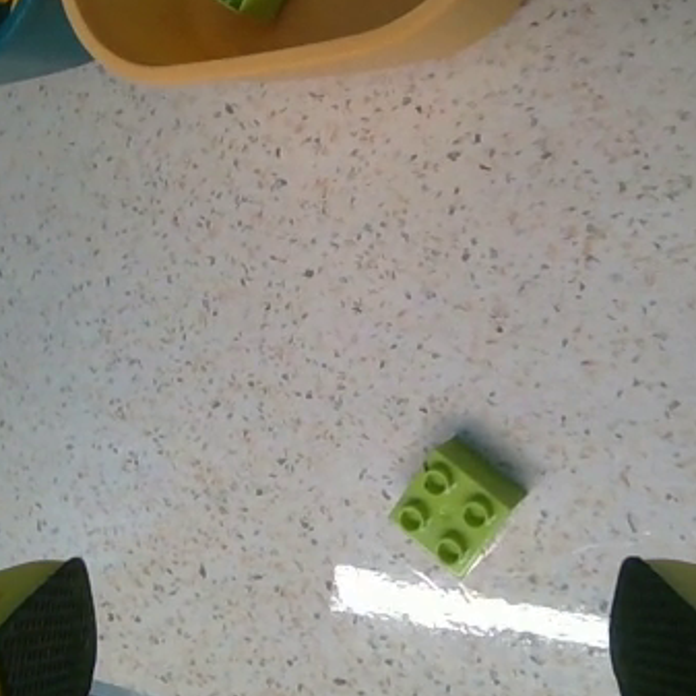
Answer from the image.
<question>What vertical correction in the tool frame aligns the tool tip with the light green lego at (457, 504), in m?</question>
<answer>0.104 metres down</answer>
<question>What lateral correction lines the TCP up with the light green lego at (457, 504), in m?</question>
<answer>0.036 metres right</answer>
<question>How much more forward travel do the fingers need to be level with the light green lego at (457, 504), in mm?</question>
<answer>138 millimetres</answer>
